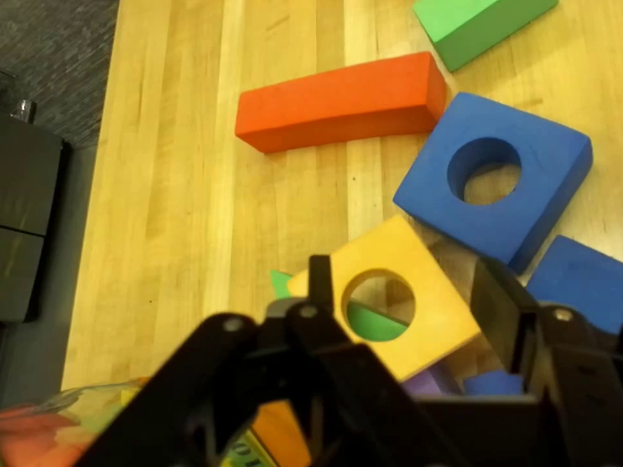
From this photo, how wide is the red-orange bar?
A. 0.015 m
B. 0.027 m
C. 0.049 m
C
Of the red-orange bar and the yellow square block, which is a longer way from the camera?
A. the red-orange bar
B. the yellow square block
A
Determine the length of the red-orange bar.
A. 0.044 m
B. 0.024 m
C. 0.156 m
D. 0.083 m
C
